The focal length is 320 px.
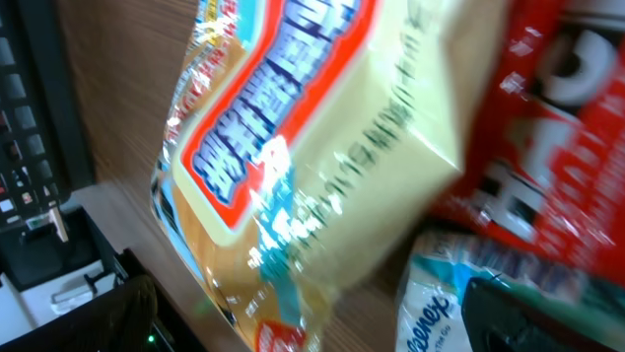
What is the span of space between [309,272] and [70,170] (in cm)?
46.0

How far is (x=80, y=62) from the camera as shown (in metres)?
0.329

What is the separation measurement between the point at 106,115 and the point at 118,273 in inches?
9.68

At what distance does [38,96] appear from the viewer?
35.5 cm

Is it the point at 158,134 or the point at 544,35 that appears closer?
the point at 544,35

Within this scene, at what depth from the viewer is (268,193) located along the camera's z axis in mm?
97

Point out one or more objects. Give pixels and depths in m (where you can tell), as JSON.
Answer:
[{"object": "red pack", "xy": [549, 116]}, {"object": "snack bag", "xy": [312, 127], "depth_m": 0.089}, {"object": "tissue pack", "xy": [436, 309], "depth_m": 0.102}]

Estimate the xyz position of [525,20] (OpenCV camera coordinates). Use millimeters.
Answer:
(52, -38, 77)

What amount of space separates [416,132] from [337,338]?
0.152 meters

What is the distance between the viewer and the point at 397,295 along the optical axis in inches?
5.63

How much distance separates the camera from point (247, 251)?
0.103 metres

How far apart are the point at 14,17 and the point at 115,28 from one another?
158 millimetres

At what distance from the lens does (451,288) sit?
3.88 inches

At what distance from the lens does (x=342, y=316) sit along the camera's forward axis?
175mm

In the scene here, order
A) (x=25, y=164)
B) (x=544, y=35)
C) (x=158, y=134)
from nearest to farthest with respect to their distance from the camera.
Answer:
(x=544, y=35) < (x=158, y=134) < (x=25, y=164)

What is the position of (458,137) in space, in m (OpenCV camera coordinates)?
(0.033, -0.009, 0.071)

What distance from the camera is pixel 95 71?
0.308m

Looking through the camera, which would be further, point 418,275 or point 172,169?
point 172,169
